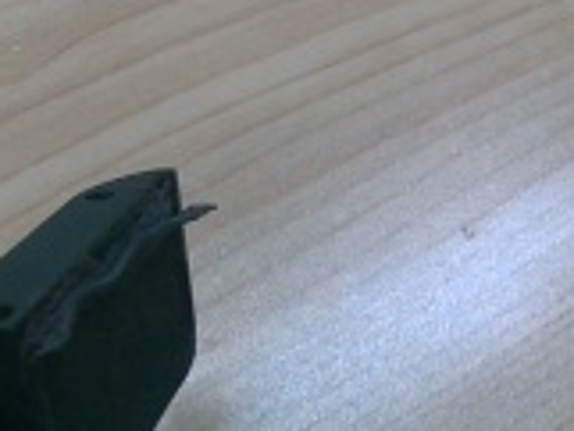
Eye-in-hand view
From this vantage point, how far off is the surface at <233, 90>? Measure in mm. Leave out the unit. 159
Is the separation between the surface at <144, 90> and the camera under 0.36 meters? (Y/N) Y
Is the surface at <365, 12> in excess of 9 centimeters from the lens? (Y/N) Y
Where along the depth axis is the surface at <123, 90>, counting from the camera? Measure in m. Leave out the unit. 0.158
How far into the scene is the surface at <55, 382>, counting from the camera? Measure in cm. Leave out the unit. 7.4
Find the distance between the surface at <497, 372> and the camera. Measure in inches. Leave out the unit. 5.0
